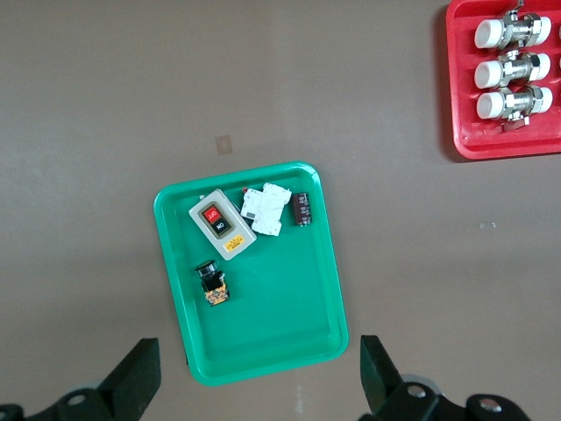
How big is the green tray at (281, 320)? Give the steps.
Actual size ≈ 33.0 cm
Opposite edges: (232, 173), (272, 373)
Size in pixels = √((272 − 232)² + (373 − 173)²) = 204 px
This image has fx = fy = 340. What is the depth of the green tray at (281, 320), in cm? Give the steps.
Distance = focal length × actual size ÷ size in pixels = 340 × 33.0 ÷ 204 = 55.0 cm
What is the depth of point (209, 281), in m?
0.532
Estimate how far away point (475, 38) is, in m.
0.556
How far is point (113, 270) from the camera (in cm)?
55.0
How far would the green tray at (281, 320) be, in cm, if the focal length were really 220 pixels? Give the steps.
Distance = focal length × actual size ÷ size in pixels = 220 × 33.0 ÷ 204 = 35.6 cm
